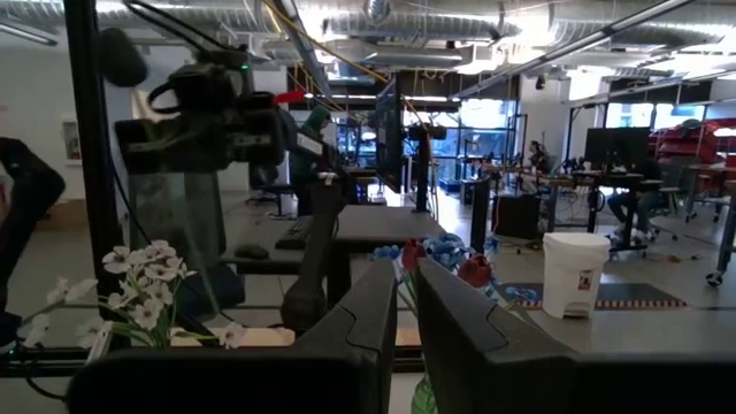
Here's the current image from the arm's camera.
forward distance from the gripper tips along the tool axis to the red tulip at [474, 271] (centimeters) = 28.6
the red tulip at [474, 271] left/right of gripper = right
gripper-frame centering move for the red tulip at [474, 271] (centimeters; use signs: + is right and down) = 11.0, 16.9
